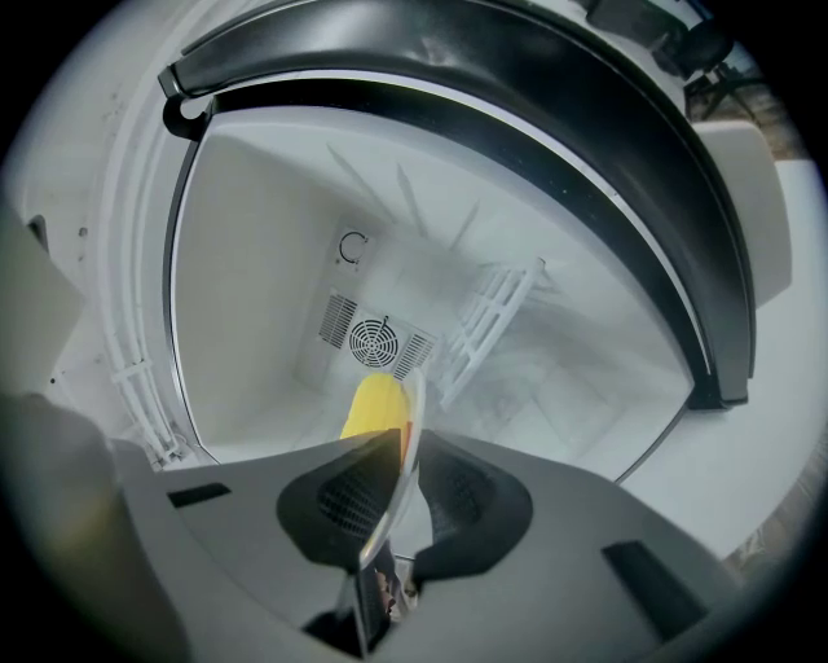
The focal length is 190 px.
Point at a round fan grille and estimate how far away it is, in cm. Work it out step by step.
Position in the image: (371, 342)
Opposite edges: (349, 343), (397, 343)
Size in pixels = 397 - 349 = 48 px
True size ≈ 8.2 cm
Distance = focal length × true size / size in pixels = 190 × 8.2 / 48 = 32.5 cm
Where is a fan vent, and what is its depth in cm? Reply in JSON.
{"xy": [340, 310], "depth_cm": 30.7}
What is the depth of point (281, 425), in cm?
28.0
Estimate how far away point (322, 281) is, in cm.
29.5
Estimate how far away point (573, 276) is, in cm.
8.7
